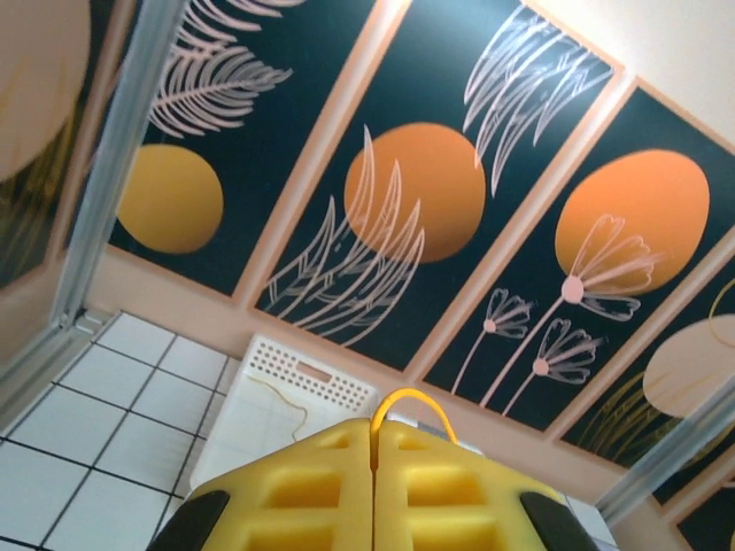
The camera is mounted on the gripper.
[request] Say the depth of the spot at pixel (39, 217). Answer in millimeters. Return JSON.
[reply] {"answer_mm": 563}
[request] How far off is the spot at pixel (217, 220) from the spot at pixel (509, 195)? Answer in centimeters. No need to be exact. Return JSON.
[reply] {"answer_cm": 47}
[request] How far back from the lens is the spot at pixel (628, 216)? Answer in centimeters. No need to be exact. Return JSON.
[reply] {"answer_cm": 76}
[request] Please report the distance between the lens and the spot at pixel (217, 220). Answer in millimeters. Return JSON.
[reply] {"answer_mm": 730}
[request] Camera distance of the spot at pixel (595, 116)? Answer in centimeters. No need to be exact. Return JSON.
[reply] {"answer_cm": 68}
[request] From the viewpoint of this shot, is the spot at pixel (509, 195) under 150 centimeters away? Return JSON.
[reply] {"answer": true}
